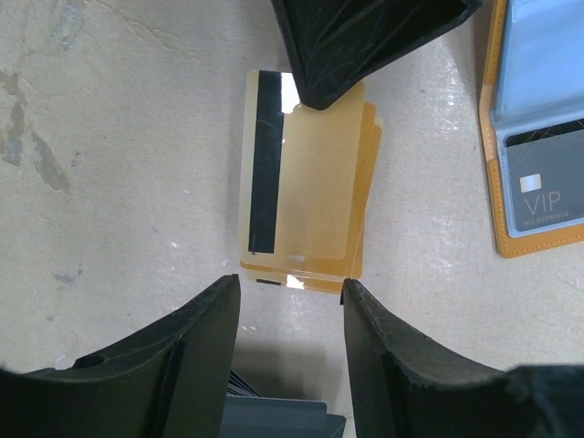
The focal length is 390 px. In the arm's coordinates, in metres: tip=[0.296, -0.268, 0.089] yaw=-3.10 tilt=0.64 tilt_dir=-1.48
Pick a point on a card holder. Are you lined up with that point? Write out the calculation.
Card holder: pixel (582, 125)
Going straight down, the gripper lands at: (297, 252)
Offset right in the image ~ 0.148 m
Offset up in the image ~ 0.064 m
Image right, in the arm's axes = (cos(yaw), sin(yaw)) = (cos(-3.10), sin(-3.10)) = (-0.999, -0.042)
Image up, in the arm's axes = (-sin(yaw), cos(yaw)) = (0.042, -0.999)
Move = offset right * image right + offset up * image up = 0.148 * (-0.999, -0.042) + 0.064 * (0.042, -0.999) = (-0.145, -0.070) m
Goal = tip + move = (0.296, -0.268) + (-0.145, -0.070) = (0.151, -0.338) m
Distance to move = sqrt((-0.145)**2 + (-0.070)**2) = 0.161 m
Lined up (within 0.02 m)? 0.161 >= 0.02, so no
